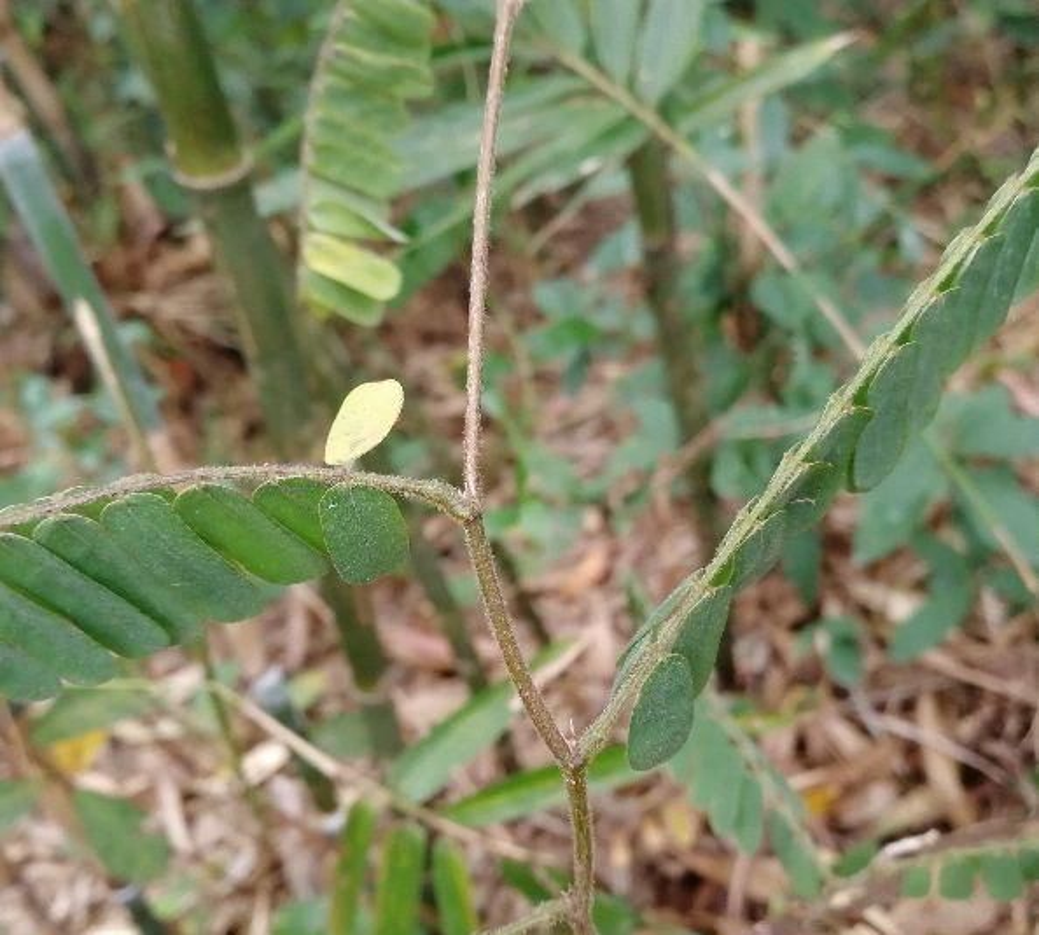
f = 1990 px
how about the yellow leaflet @ [364, 420], is it farther than 460 millimetres from the camera
Return a boolean.

False

how about the green leaflet @ [182, 558], is it farther than 400 millimetres from the camera
Return a boolean.

False

how about the hairy stem @ [476, 518], is it farther than 100 millimetres from the camera
Return a boolean.

True

how about pixel [210, 154], is it farther than 200 millimetres from the camera
Return a boolean.

True

how about pixel [98, 591], is it farther than 150 millimetres from the camera
Return a boolean.

True

how about pixel [665, 657], is it farther than 180 millimetres from the camera
Return a boolean.

True

